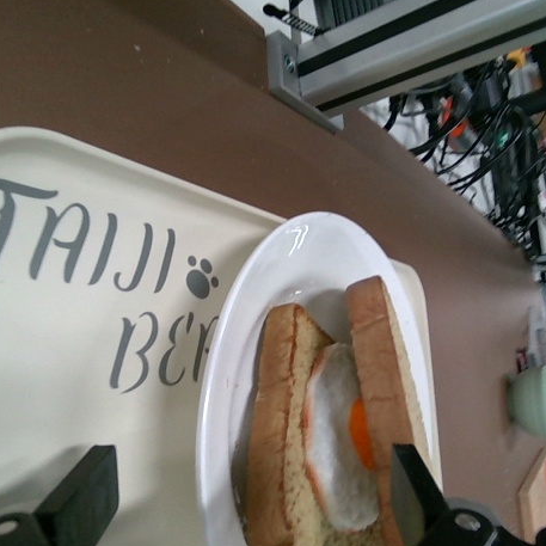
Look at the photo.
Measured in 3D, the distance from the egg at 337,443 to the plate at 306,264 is 9.0 cm.
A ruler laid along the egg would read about 8.0 cm.
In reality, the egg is 2.7 cm wide.
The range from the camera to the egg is 21.1 cm.
